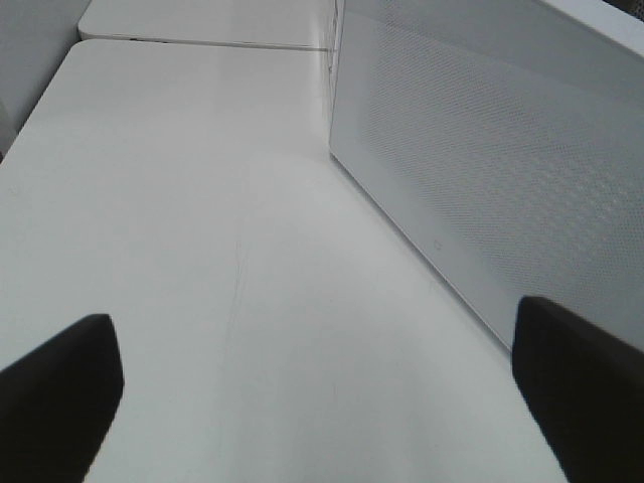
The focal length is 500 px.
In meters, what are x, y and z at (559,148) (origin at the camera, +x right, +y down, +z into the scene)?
(0.141, -0.042, 0.295)

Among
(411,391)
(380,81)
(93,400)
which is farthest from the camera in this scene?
(380,81)

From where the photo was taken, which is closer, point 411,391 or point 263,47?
point 411,391

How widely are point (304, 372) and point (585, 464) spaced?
0.973 ft

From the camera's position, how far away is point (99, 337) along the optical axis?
4.35 inches

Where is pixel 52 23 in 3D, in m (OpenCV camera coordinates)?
(-0.354, -0.259, 0.664)

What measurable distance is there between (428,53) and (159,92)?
38.4 centimetres

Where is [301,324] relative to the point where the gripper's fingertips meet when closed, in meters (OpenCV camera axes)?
(-0.015, 0.054, 0.285)

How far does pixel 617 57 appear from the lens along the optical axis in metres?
0.248

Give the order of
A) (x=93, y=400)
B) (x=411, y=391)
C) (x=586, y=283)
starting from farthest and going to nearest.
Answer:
1. (x=411, y=391)
2. (x=586, y=283)
3. (x=93, y=400)

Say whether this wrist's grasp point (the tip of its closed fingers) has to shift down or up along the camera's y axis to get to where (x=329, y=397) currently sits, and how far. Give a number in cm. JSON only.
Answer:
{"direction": "down", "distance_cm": 9.9}

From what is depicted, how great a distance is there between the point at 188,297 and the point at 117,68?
1.272 ft

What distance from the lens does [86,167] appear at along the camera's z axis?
20.70 inches

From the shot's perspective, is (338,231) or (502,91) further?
(338,231)

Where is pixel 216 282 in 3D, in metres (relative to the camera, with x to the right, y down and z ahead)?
(-0.090, 0.055, 0.431)

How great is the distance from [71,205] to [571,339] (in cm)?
48.6

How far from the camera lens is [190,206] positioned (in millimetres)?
492

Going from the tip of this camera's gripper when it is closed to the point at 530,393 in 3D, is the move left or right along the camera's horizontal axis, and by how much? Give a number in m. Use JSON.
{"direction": "right", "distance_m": 0.048}

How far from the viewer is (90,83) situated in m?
0.634

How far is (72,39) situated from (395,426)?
68.3 centimetres

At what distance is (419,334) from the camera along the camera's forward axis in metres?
0.404

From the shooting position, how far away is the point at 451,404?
0.366 metres

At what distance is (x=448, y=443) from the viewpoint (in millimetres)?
347

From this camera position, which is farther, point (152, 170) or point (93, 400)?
point (152, 170)

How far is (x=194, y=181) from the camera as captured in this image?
0.517 meters

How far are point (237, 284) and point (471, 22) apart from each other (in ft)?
0.890

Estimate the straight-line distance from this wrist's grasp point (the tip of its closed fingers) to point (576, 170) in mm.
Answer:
233
